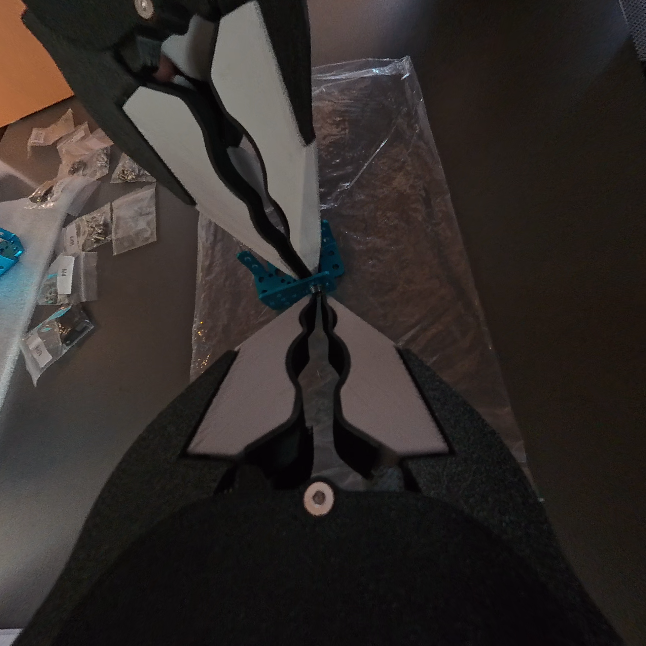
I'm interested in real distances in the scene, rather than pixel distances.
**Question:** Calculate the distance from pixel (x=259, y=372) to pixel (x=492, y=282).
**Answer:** ~136 mm

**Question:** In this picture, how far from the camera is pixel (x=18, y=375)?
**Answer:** It's 206 mm away.

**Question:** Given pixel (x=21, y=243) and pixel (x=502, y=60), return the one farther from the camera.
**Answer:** Pixel (x=21, y=243) is the farther one.

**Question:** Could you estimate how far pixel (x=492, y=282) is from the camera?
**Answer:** I'd estimate 149 mm.

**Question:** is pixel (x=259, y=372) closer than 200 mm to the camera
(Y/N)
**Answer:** Y.

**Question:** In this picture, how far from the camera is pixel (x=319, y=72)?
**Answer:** About 222 mm from the camera.

